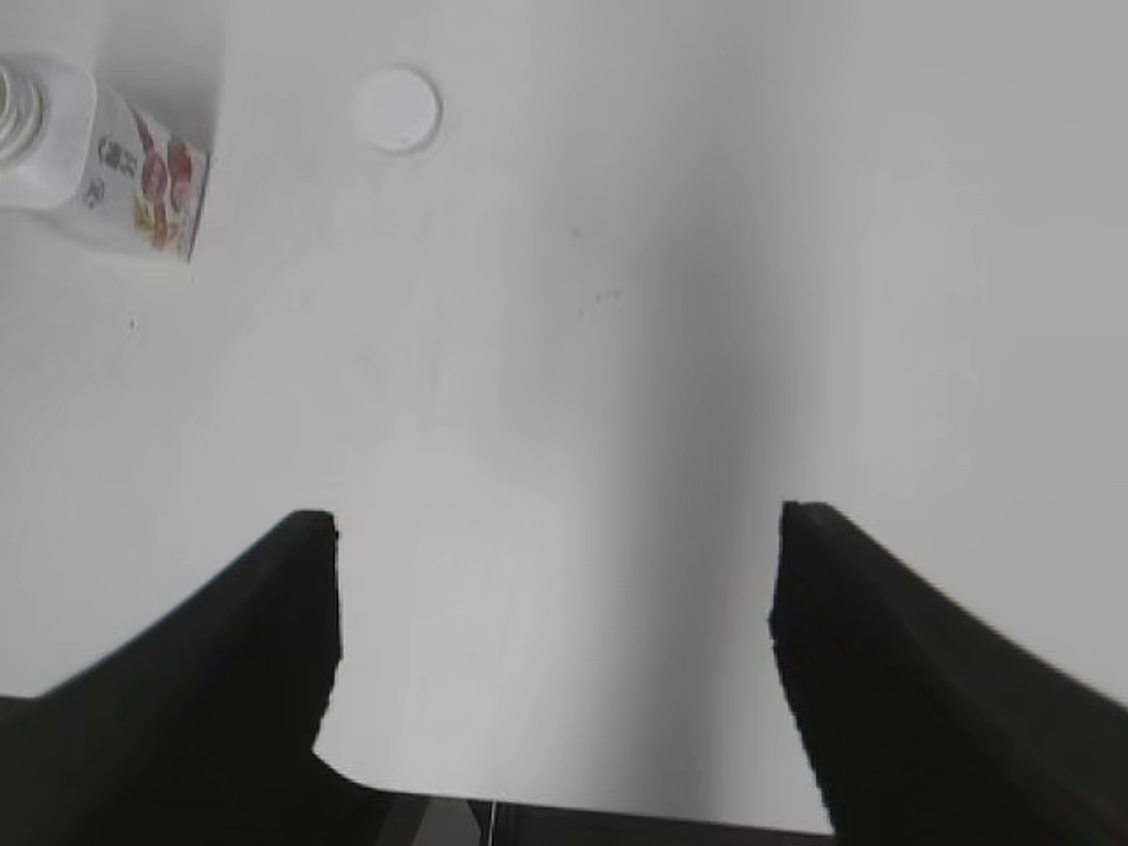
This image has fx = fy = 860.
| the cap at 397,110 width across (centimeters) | 4.2 |
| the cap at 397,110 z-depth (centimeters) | 40.0 |
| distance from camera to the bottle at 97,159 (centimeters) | 31.5 |
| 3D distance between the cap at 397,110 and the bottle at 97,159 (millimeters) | 133 |
